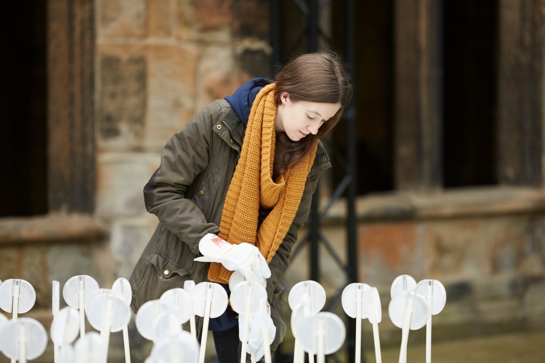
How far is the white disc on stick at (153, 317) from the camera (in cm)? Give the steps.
Endpoints: (168, 304), (141, 335)
Physical size ≈ 9.2 cm
Size in pixels = √((168 − 141)² + (335 − 304)²) = 41 px
Focal length ≈ 2370 px
Depth = focal length × physical size ÷ size in pixels = 2370 × 9.2 ÷ 41 = 531.8 cm
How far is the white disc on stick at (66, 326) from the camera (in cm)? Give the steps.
Endpoints: (67, 306), (67, 345)
Physical size ≈ 8.7 cm
Size in pixels = 345 − 306 = 39 px
Depth = focal length × physical size ÷ size in pixels = 2370 × 8.7 ÷ 39 = 528.7 cm
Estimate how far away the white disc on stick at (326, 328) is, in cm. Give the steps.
Endpoints: (296, 333), (345, 333)
Physical size ≈ 11.0 cm
Size in pixels = 345 − 296 = 49 px
Depth = focal length × physical size ÷ size in pixels = 2370 × 11.0 ÷ 49 = 532.0 cm
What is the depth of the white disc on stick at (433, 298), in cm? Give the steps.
Endpoints: (420, 280), (441, 311)
Physical size ≈ 8.8 cm
Size in pixels = √((441 − 420)² + (311 − 280)²) = 37 px
Depth = focal length × physical size ÷ size in pixels = 2370 × 8.8 ÷ 37 = 563.7 cm
